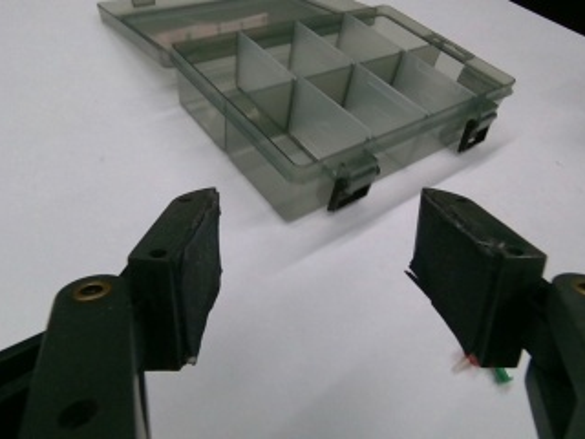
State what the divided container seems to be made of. Translucent plastic
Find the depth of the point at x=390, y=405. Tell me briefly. About 160 millimeters.
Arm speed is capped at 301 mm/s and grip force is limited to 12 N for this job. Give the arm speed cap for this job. The arm speed is capped at 301 mm/s.
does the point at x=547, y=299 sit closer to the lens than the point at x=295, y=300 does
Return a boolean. True
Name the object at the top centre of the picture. It is an open, see-through storage box with divided compartments.
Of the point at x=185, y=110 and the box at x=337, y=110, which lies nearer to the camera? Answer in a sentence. The nearer one is the box at x=337, y=110.
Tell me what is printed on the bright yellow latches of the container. The latches on the container are black, not bright yellow, and no printing can be made out on them.
